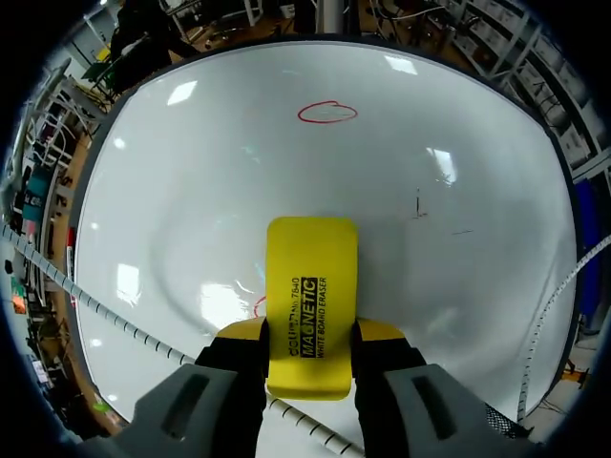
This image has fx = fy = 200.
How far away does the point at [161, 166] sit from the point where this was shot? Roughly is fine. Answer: I'd estimate 6 in.
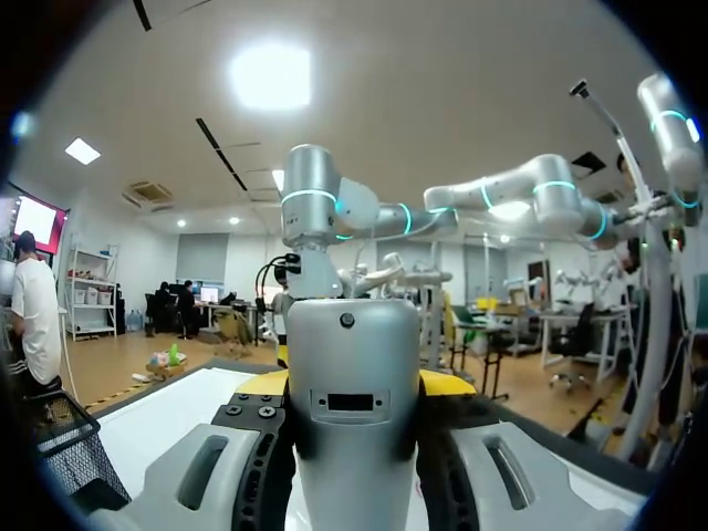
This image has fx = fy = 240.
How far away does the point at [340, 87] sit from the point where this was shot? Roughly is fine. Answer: I'd estimate 59 in.
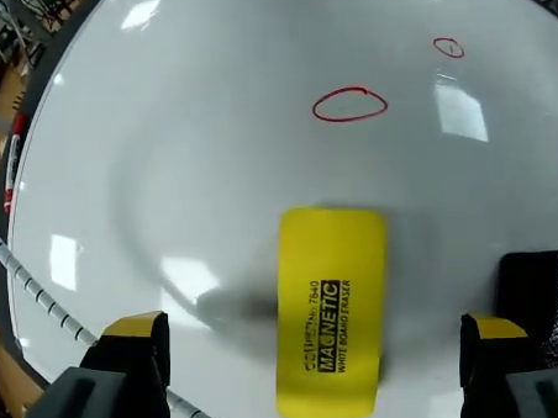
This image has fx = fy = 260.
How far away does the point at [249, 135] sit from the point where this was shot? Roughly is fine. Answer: I'd estimate 6 in.
